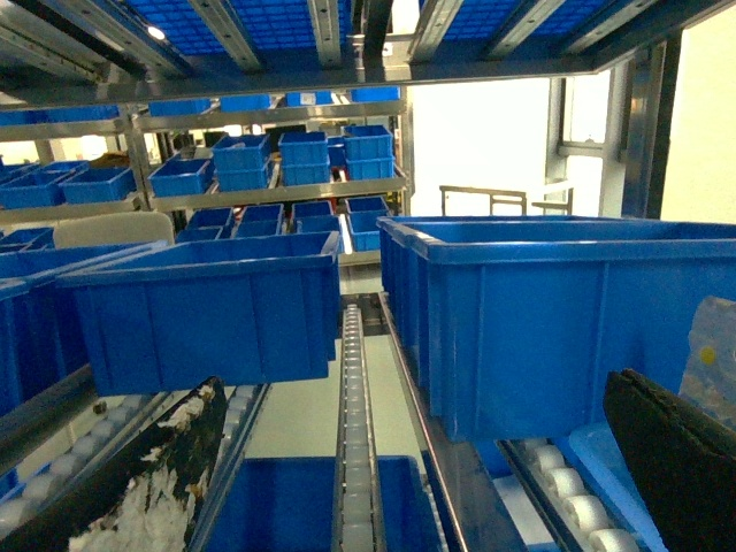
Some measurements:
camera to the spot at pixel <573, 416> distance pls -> 39.9 cm.
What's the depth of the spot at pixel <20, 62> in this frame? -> 80.5 cm.
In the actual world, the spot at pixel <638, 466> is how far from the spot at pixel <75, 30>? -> 91.7 cm.
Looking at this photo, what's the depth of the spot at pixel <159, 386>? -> 61.8 cm.
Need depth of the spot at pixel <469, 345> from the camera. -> 38.0 cm.
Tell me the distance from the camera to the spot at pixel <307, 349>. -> 62.5 cm.
